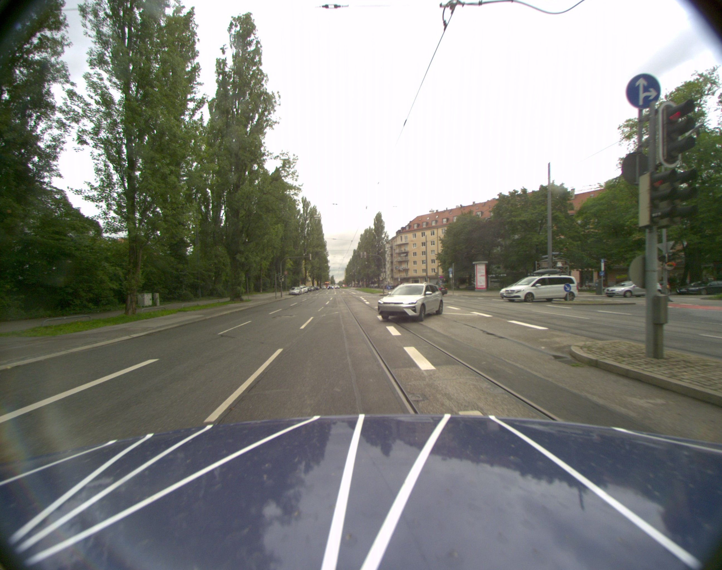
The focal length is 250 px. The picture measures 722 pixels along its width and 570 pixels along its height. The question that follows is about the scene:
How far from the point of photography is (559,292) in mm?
17949

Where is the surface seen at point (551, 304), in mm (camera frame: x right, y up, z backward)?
(12237, -1086, -16442)

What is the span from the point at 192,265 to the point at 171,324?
64.4 ft

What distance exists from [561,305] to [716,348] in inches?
418

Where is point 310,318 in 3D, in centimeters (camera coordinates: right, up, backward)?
(-259, -151, -1254)

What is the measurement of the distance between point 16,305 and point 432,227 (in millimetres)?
75112

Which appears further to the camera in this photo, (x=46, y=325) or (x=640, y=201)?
(x=46, y=325)

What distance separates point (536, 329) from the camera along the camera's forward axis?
820 centimetres

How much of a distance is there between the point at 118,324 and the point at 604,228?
52.4m

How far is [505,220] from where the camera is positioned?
39467 millimetres

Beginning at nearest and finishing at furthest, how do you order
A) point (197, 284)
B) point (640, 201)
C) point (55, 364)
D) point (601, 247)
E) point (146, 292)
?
1. point (640, 201)
2. point (55, 364)
3. point (146, 292)
4. point (197, 284)
5. point (601, 247)

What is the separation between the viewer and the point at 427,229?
3006 inches

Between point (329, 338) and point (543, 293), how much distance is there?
671 inches

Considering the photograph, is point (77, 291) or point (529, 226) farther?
point (529, 226)

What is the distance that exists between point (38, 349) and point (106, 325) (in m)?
4.82

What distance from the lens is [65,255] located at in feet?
45.0

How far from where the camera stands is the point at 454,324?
9705mm

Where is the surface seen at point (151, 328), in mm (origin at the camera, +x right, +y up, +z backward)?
(-9169, -1779, -11052)

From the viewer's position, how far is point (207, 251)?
30710mm

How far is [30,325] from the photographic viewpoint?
12.3 metres

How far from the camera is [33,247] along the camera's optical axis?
13393 mm

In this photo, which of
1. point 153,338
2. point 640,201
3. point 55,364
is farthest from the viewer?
point 153,338

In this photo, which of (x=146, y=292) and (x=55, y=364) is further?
(x=146, y=292)
